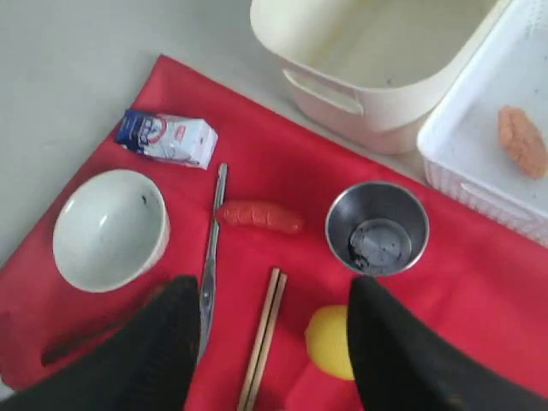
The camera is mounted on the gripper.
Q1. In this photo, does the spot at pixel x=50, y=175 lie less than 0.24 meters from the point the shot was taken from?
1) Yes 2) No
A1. 2) No

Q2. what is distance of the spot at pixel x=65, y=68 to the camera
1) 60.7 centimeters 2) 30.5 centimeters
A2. 1) 60.7 centimeters

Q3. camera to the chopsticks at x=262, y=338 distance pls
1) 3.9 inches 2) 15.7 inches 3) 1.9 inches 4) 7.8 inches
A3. 2) 15.7 inches

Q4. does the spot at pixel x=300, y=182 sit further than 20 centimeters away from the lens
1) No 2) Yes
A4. 2) Yes

